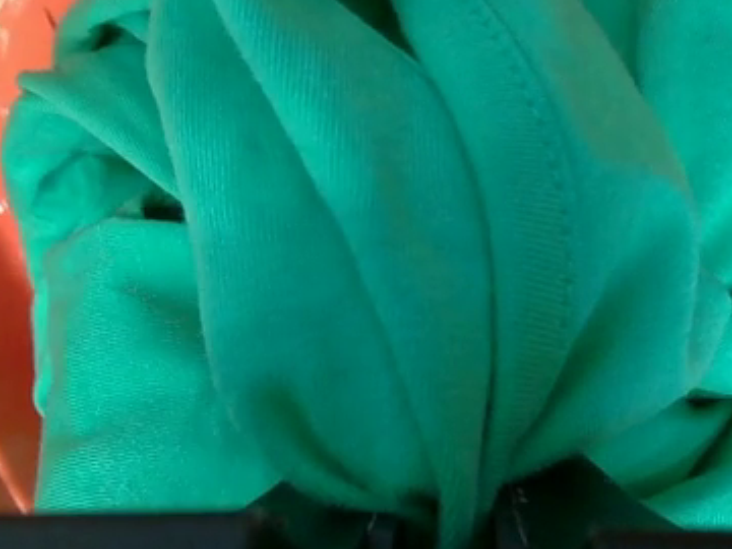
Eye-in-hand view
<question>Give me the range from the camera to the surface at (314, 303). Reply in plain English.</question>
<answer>The camera sees the surface at (314, 303) at a depth of 0.098 meters.</answer>
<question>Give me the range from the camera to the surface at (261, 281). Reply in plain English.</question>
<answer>The camera sees the surface at (261, 281) at a depth of 0.098 meters.</answer>
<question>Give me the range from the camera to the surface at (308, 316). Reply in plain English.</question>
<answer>The camera sees the surface at (308, 316) at a depth of 0.097 meters.</answer>
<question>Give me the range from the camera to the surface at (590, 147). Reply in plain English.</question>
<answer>The camera sees the surface at (590, 147) at a depth of 0.093 meters.</answer>
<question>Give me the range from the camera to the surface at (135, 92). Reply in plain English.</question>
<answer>The camera sees the surface at (135, 92) at a depth of 0.144 meters.</answer>
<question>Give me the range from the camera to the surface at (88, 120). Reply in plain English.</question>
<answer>The camera sees the surface at (88, 120) at a depth of 0.145 meters.</answer>
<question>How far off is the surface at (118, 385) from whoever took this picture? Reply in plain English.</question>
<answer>Along the camera's viewing axis, the surface at (118, 385) is 0.131 meters out.</answer>
